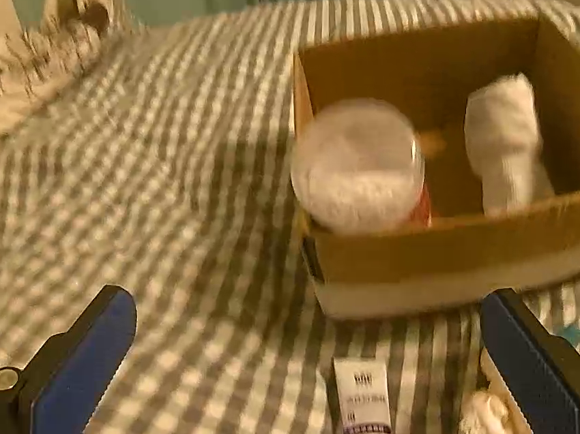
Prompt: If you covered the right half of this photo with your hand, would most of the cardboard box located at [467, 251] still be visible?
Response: No

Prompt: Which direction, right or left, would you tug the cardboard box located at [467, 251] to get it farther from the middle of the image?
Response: Right

